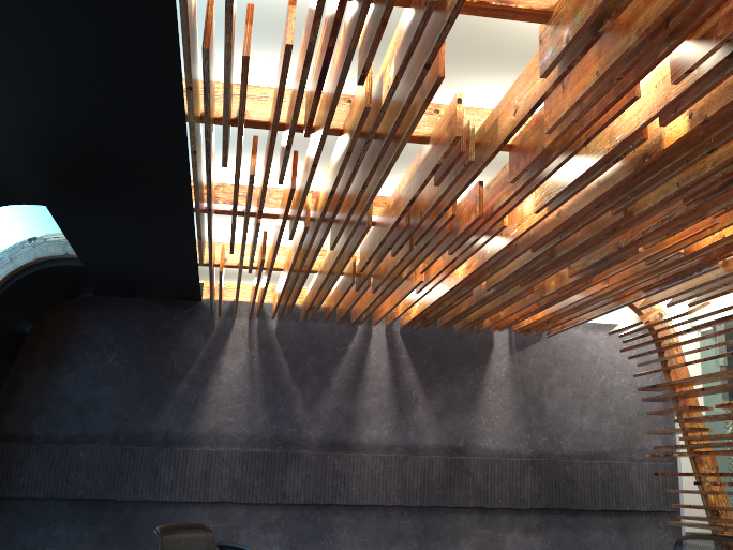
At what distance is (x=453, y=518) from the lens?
9075 mm

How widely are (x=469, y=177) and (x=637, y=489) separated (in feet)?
19.3

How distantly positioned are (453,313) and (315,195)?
2.87 meters

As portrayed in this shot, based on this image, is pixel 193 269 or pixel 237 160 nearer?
pixel 237 160

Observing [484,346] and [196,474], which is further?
[484,346]

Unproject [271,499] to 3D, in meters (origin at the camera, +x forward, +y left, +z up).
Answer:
(8.84, 0.84, -1.99)

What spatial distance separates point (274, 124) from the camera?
3895 millimetres

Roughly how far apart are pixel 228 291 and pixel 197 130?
198 inches

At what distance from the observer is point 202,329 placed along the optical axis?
29.7 feet

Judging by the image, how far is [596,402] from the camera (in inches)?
374

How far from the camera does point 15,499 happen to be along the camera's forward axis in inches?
337

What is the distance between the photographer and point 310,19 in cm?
309

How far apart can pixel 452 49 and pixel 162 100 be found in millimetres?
1465

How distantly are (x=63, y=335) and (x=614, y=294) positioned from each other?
4958 mm

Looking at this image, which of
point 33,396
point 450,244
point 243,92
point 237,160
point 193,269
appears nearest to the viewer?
point 243,92

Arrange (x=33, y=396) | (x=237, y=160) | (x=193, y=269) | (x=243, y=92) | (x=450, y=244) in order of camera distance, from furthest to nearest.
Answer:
(x=33, y=396) > (x=193, y=269) > (x=450, y=244) > (x=237, y=160) > (x=243, y=92)

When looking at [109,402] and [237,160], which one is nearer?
[237,160]

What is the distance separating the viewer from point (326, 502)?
8.90m

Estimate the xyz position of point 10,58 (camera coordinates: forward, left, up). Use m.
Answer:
(3.64, 1.38, 0.84)

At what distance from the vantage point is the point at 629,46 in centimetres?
301

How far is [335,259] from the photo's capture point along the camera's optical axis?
6363mm

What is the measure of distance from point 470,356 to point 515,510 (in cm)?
148

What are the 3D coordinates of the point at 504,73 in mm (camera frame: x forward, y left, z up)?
(4814, -721, 1052)
